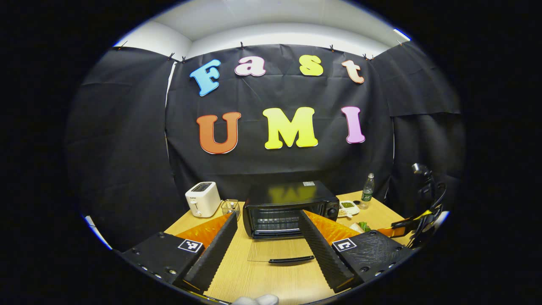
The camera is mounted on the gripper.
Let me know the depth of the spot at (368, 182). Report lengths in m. 0.484 metres.
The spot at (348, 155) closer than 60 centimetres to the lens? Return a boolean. False
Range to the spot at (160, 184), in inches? 25.7 inches.
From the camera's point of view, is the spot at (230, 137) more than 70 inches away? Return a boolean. False
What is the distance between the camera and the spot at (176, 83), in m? 0.696 metres.
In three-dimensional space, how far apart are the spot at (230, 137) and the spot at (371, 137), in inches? 37.3 inches.
